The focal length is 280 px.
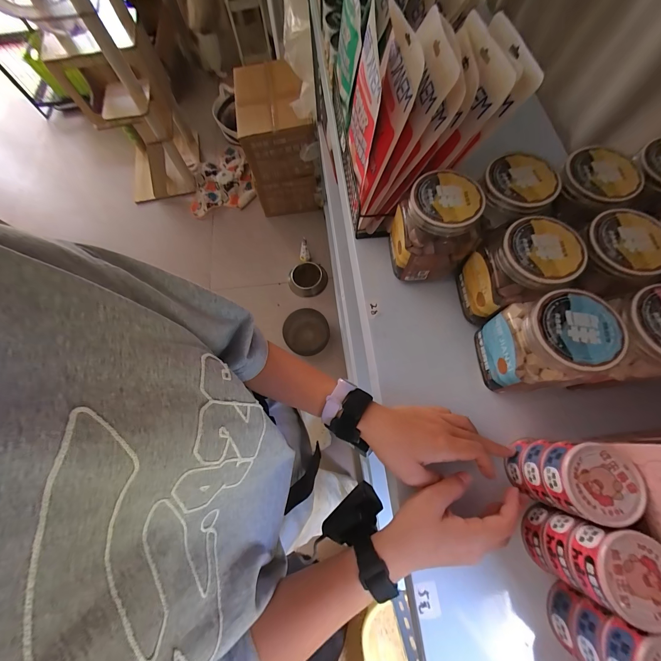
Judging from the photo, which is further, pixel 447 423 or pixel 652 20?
pixel 652 20

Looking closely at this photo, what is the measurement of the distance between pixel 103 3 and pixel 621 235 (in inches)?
68.62

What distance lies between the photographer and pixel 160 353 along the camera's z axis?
206 mm

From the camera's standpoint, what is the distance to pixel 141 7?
4.852 ft

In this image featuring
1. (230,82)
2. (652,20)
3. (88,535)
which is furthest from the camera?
(230,82)

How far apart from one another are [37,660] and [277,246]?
1.512 metres

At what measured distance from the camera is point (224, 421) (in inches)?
8.91

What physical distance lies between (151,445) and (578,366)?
346 mm

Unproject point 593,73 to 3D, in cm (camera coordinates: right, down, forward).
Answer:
(43.8, -42.8, 46.9)

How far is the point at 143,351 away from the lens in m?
0.198

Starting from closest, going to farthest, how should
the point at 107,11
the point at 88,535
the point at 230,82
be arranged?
the point at 88,535, the point at 107,11, the point at 230,82

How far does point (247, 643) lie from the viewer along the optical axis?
0.813 feet

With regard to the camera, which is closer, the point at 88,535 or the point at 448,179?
the point at 88,535

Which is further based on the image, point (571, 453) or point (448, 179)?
point (448, 179)

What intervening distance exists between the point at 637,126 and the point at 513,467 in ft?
1.751

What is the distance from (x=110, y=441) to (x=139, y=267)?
162 millimetres

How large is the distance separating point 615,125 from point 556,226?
32.3cm

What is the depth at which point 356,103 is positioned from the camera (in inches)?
13.79

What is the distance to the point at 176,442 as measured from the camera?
0.190 metres

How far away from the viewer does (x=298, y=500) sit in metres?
0.376

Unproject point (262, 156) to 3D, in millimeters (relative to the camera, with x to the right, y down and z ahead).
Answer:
(-277, -716, 1156)

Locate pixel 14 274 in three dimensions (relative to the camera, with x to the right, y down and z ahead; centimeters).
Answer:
(-17.3, -3.1, 15.4)

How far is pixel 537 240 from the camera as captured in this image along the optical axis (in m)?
0.298
